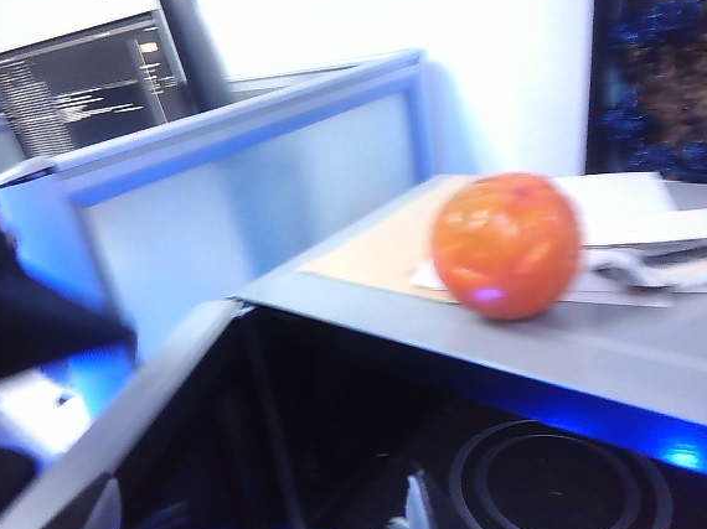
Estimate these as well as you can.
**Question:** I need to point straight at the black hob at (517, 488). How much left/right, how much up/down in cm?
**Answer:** 17.1 centimeters right; 32.9 centimeters down

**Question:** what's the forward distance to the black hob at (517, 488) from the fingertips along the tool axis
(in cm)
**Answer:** About 24.4 centimeters

